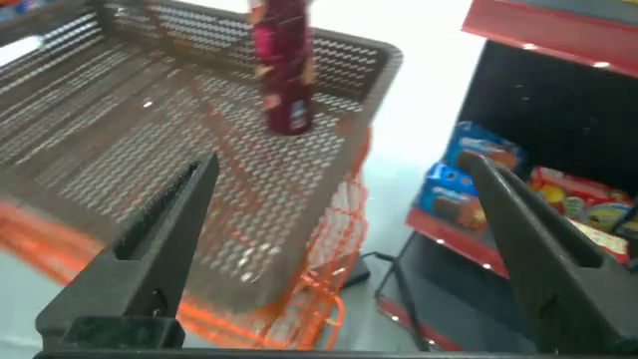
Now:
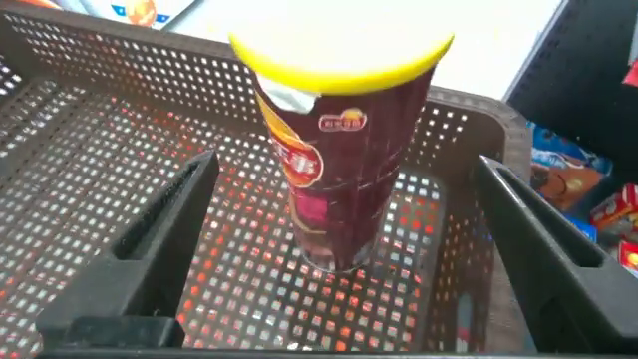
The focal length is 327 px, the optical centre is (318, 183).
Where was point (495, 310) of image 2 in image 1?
[357, 119]
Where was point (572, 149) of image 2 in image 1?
[496, 138]
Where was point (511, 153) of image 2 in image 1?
[390, 65]
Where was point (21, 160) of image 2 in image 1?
[94, 77]
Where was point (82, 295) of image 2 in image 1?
on the gripper
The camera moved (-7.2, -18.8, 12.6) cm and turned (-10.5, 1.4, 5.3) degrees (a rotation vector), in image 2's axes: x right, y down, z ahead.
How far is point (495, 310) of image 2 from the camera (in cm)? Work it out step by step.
In image 1: (357, 119)
Lens distortion: small
Corrected for the turn = (357, 119) rotated by (10.5, -1.4, -5.3) degrees = (342, 51)
Shift in y = 51 - 310 = -259 px
Pixels from centre = 51 - 183 = -132 px
Depth = (focal length · move down - pixels from centre · move ahead) / shift = (327 · (-18.8) - (-132) · 12.6) / (-259) = (-6147.6 - (-1663.2)) / (-259) = -4484.4 / (-259) = 17.3 cm
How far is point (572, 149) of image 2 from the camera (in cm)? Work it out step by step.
In image 1: (496, 138)
Lens distortion: small
Corrected for the turn = (496, 138) rotated by (10.5, -1.4, -5.3) degrees = (486, 59)
Shift in y = 59 - 149 = -90 px
Pixels from centre = 59 - 183 = -124 px
Depth = (focal length · move down - pixels from centre · move ahead) / shift = (327 · (-18.8) - (-124) · 12.6) / (-90) = (-6147.6 - (-1562.4)) / (-90) = -4585.2 / (-90) = 50.9 cm
